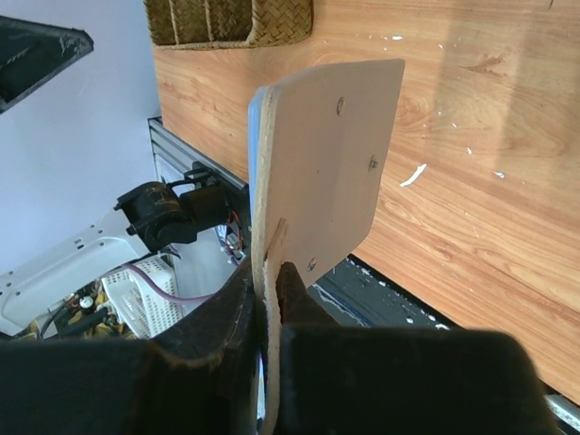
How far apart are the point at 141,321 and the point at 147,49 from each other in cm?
67.2

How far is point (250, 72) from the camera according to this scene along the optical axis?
471 mm

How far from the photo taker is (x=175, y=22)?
1.480ft

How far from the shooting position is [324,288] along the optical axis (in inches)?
19.02

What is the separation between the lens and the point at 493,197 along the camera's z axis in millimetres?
280

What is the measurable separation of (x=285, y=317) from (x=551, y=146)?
22.8 centimetres

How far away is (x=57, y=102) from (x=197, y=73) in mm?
290

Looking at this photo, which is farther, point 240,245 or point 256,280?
point 240,245

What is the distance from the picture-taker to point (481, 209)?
0.291 metres

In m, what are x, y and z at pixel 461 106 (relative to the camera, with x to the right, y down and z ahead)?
(0.118, -0.077, 0.278)

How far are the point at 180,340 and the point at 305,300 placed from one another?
0.036 meters

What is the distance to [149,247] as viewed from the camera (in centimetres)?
53.1

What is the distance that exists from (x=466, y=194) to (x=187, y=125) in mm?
498

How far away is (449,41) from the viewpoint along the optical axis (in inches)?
10.70

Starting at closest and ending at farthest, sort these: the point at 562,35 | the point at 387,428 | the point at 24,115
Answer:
the point at 387,428
the point at 562,35
the point at 24,115

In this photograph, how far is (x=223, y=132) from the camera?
575 millimetres

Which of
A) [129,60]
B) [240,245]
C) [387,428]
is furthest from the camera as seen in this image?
[129,60]

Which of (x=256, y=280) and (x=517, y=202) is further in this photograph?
(x=517, y=202)

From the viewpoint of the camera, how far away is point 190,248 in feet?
2.770

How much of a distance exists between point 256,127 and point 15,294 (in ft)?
1.616

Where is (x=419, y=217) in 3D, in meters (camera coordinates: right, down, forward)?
(0.108, 0.000, 0.338)

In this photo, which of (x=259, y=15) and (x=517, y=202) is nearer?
(x=517, y=202)

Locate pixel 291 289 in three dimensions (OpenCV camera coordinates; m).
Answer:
(0.000, 0.020, 0.111)
